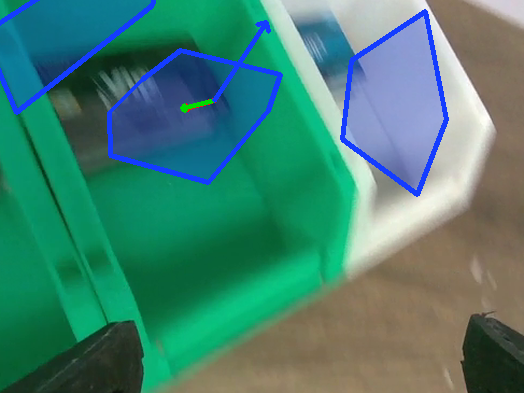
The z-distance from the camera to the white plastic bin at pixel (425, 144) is 0.30 m.
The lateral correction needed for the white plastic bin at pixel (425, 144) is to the right.
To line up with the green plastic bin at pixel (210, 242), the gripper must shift left.
